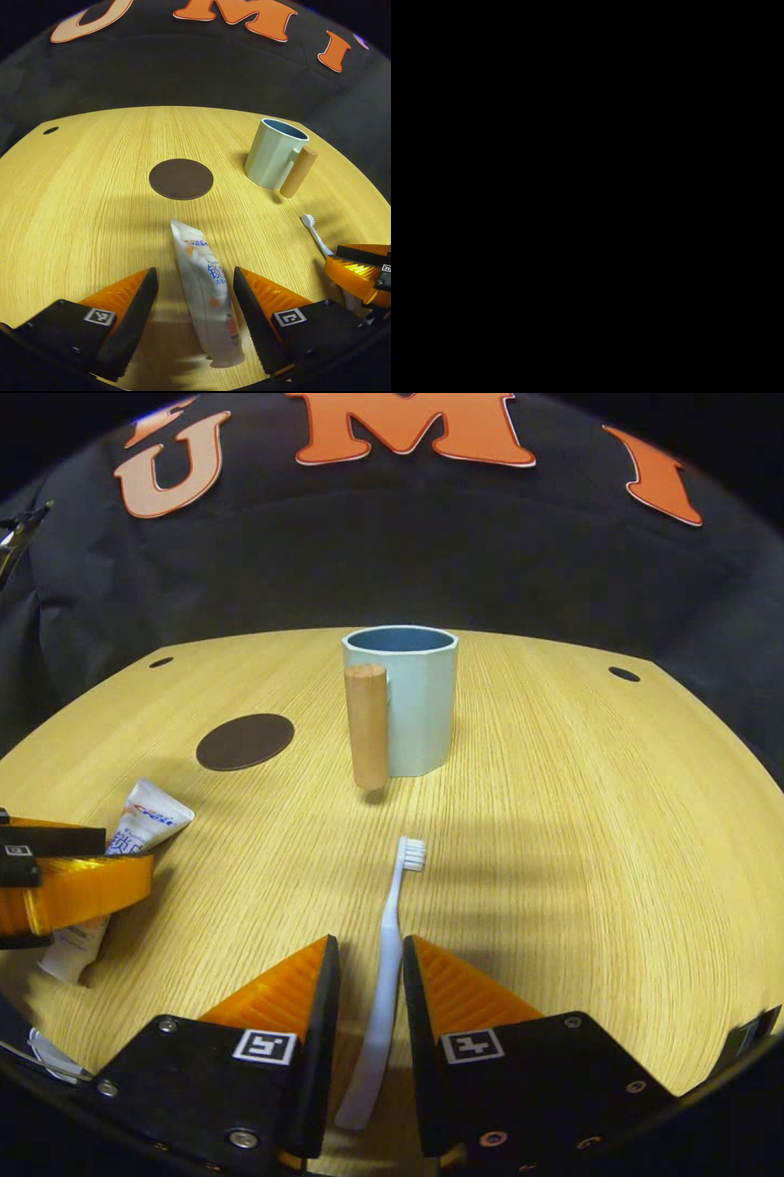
The camera's distance to the toothbrush seen at [386, 959] comes out to 13.8cm.
The real-world distance between the coaster seen at [246, 742] and the toothbrush seen at [386, 959] is approximately 23.4cm.
The estimated distance from the point at [284, 827] to the point at [252, 769] is 7.5cm.
Looking at the coaster seen at [246, 742] and the point at [494, 810], what sits nearer the lens is the point at [494, 810].
The vector from the point at [230, 1012] to the point at [400, 878] has a length of 11.6cm.
Between the point at [230, 1012] and the point at [284, 827], the one lying at greater depth is the point at [284, 827].
The point at [557, 603] lies at roughly 46.0cm from the camera.
distance from the point at [446, 1044] to the point at [494, 810] is roughly 17.4cm
